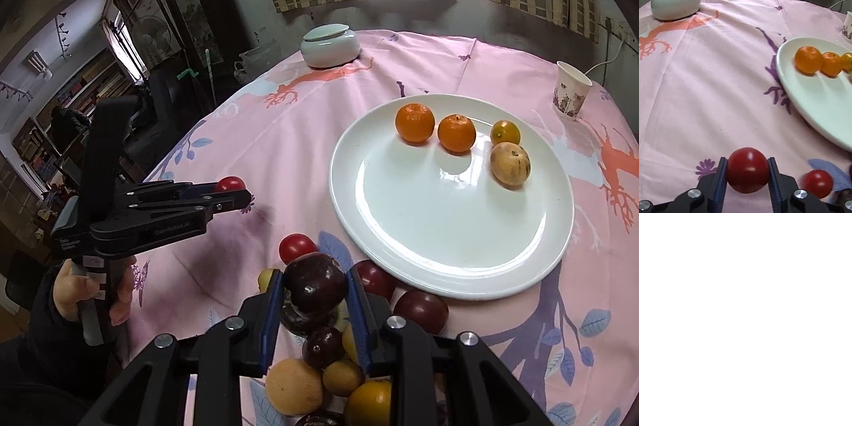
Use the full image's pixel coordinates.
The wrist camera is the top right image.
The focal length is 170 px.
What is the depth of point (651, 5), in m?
0.312
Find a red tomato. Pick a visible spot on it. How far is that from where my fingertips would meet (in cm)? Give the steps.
Where the fingertips would meet: at (746, 162), depth ≈ 13.1 cm
Red tomato: at (747, 174), depth ≈ 10.3 cm
Forward = object depth − fingertip depth = 10.3 − 13.1 = -2.8 cm
Right of the fingertips ≈ 0.1 cm
Down from the fingertips ≈ 0.0 cm
Total distance = √(forward² + right² + down²) = √((-2.8)² + 0.1² + 0.0²) = 2.8 cm
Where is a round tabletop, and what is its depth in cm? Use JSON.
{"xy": [697, 87], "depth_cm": 22.3}
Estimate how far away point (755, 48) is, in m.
0.295
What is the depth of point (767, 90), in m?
0.233
